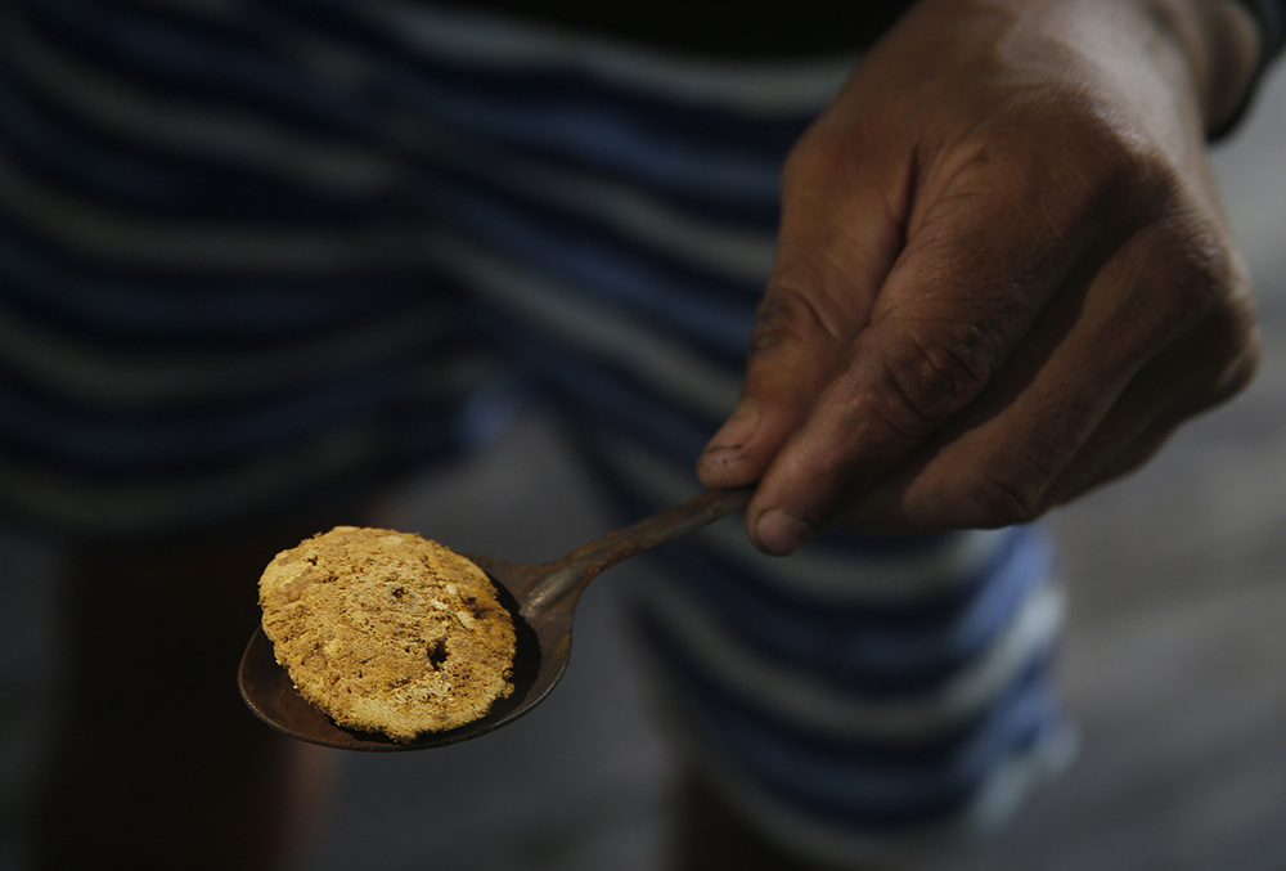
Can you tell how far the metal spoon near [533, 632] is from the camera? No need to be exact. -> 10 inches
